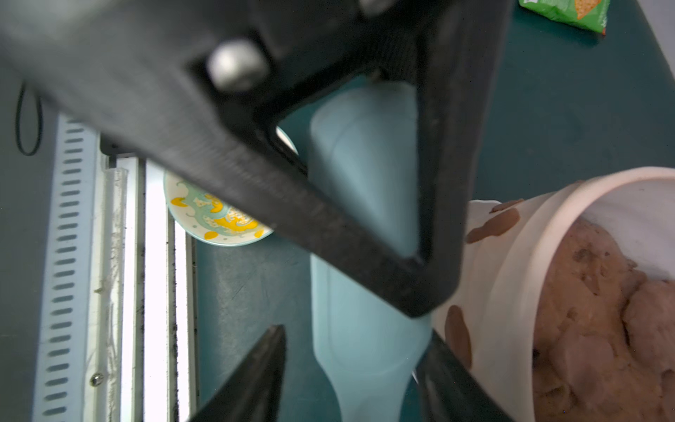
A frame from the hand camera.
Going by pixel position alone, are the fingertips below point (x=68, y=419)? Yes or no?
no
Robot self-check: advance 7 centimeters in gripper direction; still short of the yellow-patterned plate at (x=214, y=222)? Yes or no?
yes
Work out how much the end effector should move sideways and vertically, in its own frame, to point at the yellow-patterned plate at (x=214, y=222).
left 13.3 centimeters / down 3.4 centimeters
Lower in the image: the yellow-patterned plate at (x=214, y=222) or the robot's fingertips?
the robot's fingertips
